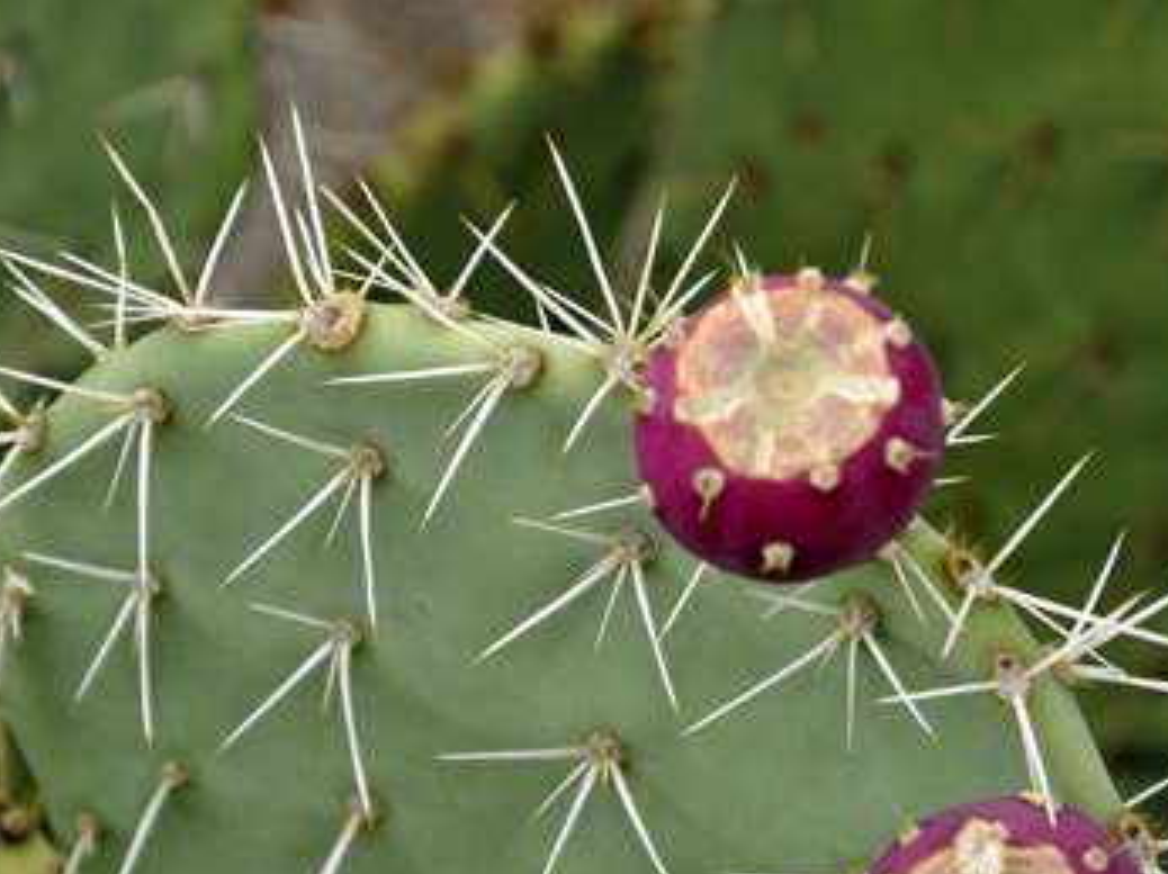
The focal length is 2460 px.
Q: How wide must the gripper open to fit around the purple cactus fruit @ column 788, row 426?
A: 4.2cm.
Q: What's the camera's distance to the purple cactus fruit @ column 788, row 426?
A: 34.4cm.
